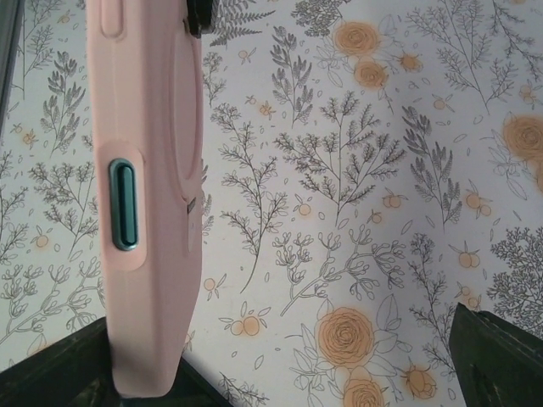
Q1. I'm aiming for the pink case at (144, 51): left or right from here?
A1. It's left for the pink case at (144, 51).

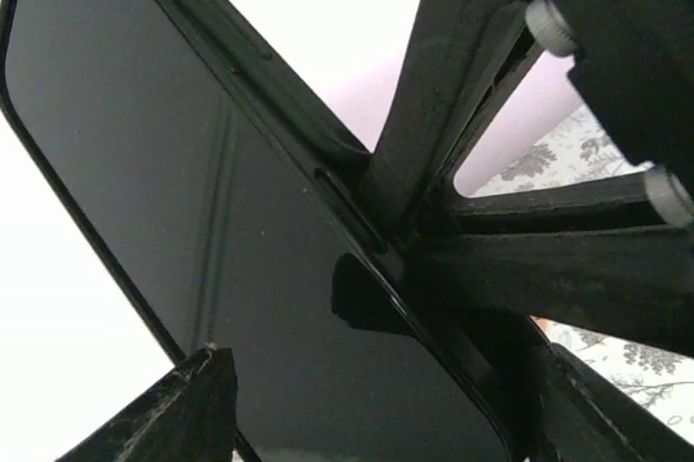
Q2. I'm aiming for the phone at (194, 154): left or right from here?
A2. It's left for the phone at (194, 154).

